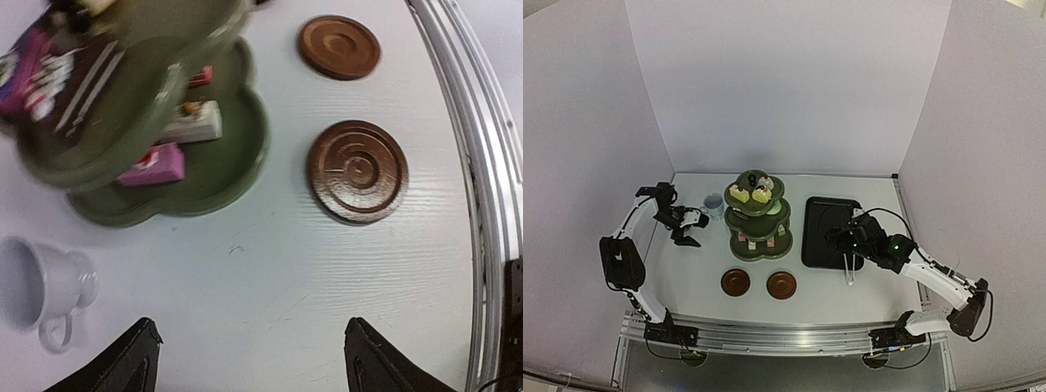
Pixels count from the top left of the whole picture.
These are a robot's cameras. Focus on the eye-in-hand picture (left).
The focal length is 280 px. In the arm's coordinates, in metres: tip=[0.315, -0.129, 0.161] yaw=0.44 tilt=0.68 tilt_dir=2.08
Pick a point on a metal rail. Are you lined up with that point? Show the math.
Metal rail: at (482, 163)
Going straight down, the gripper lands at: (264, 288)
Gap right in the picture ≈ 0.273 m
Gap up in the picture ≈ 0.124 m
Picture right, in the arm's axes = (cos(yaw), sin(yaw)) = (cos(0.44), sin(0.44)) = (0.905, 0.426)
Picture up, in the arm's axes = (-sin(yaw), cos(yaw)) = (-0.426, 0.905)
Move = gap right * picture right + gap up * picture up = 0.273 * (0.905, 0.426) + 0.124 * (-0.426, 0.905) = (0.194, 0.229) m
Goal = tip + move = (0.315, -0.129) + (0.194, 0.229) = (0.509, 0.100) m
Distance to move = sqrt(0.194^2 + 0.229^2) = 0.300 m
Lined up (within 0.02 m)? 0.300 >= 0.02, so no
